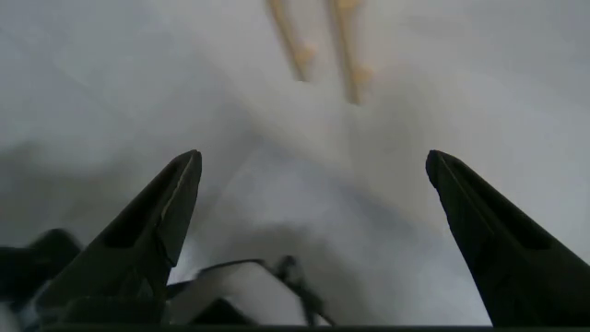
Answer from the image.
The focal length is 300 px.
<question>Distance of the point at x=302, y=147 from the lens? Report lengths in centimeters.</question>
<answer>79.0</answer>
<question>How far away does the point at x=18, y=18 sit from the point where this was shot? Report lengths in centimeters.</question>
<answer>46.1</answer>
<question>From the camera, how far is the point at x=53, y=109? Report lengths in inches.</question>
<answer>21.6</answer>
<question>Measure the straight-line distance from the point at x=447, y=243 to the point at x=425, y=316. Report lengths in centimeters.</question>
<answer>18.5</answer>
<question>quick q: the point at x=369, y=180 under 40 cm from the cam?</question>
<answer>no</answer>
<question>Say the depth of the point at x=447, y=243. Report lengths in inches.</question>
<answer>29.9</answer>
